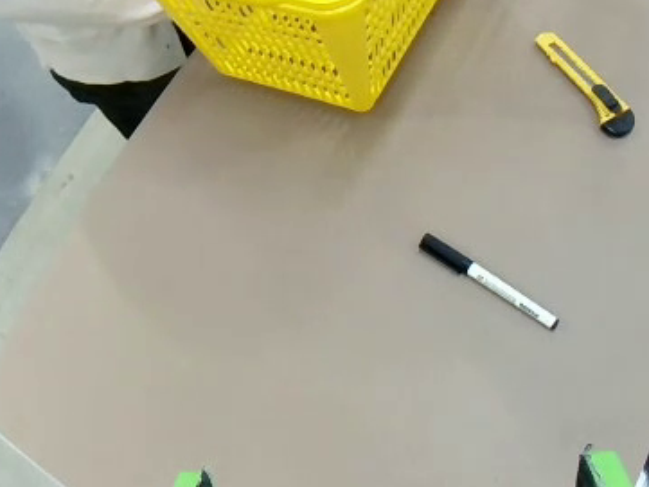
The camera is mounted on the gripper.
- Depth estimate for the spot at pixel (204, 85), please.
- 27.9 in
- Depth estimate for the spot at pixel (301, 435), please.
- 20.4 in
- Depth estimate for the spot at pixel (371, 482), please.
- 19.2 in
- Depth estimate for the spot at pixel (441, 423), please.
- 19.5 in
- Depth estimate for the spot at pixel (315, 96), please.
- 24.7 in
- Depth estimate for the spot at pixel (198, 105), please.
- 27.5 in
